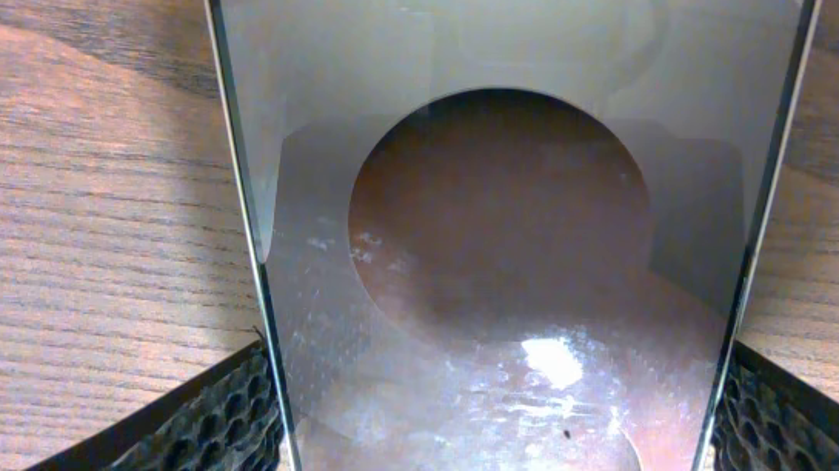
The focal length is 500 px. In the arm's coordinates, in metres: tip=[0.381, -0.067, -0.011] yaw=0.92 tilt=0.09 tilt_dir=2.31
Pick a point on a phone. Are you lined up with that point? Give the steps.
Phone: at (508, 79)
Going straight down, the gripper lands at: (482, 371)
Offset right in the image ≈ 0.003 m
Offset up in the image ≈ 0.055 m
Image right, in the arm's axes = (cos(yaw), sin(yaw)) = (cos(0.92), sin(0.92)) = (0.606, 0.796)
Image up, in the arm's axes = (-sin(yaw), cos(yaw)) = (-0.796, 0.606)
Move = offset right · image right + offset up · image up = 0.003 · (0.606, 0.796) + 0.055 · (-0.796, 0.606) = (-0.042, 0.036) m
New position = tip + move = (0.381, -0.067) + (-0.042, 0.036) = (0.339, -0.031) m
Length of the move = √((-0.042)² + 0.036²) = 0.055 m
Lined up (within 0.02 m)? 0.055 ≥ 0.02, so no
